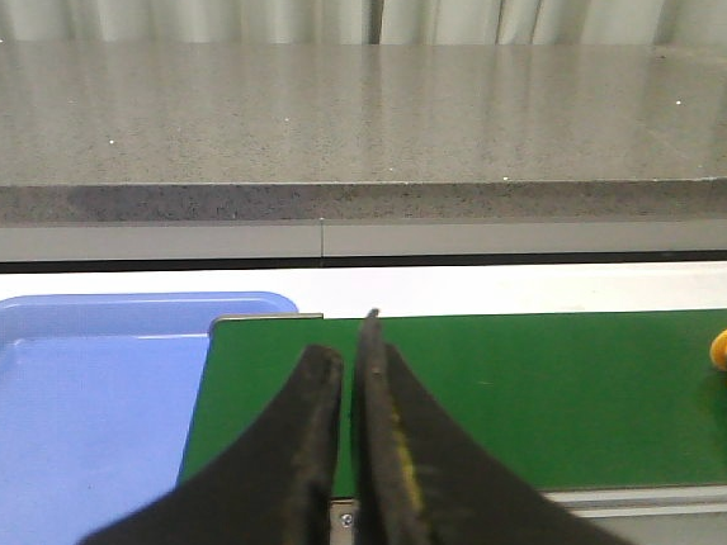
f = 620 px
**Question:** How distant is the blue tray at 60,410 from the spot at pixel 685,430? [cm]
**Answer:** 41cm

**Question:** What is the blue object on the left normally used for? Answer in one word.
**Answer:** Holding

**Question:** Please report the distance between the lens and the spot at pixel 636,37. [cm]
**Answer:** 112cm

**Question:** How far does the blue tray at 60,410 lie from the point of view of this shot? [cm]
**Answer:** 46cm

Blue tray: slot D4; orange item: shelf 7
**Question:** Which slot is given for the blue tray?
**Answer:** The blue tray is assigned to slot D4.

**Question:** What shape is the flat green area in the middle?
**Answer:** Roughly a rectangle

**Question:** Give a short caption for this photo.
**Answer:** Gripper above green and blue surfaces

